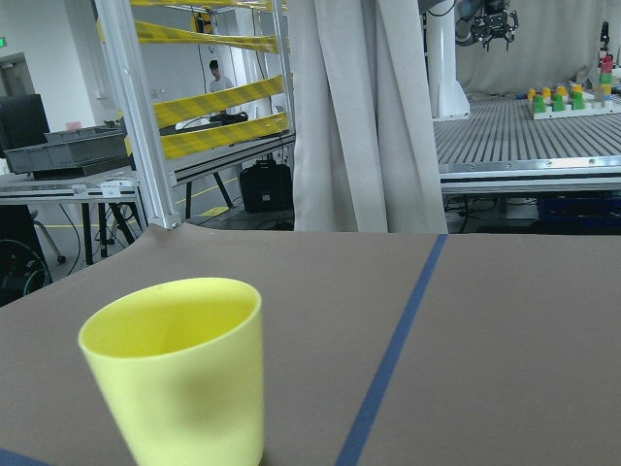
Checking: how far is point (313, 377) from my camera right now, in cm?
28.7
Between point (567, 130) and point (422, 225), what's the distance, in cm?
63.9
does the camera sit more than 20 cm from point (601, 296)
Yes
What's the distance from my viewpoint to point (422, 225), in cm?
104.3
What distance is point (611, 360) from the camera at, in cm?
26.7
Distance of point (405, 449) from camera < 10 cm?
No
